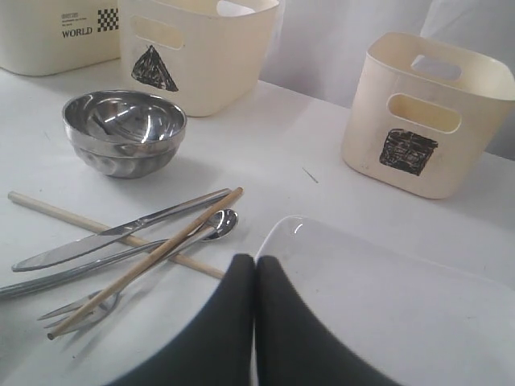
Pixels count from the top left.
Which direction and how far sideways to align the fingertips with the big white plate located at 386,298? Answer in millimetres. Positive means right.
116
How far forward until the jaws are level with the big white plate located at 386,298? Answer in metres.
0.187
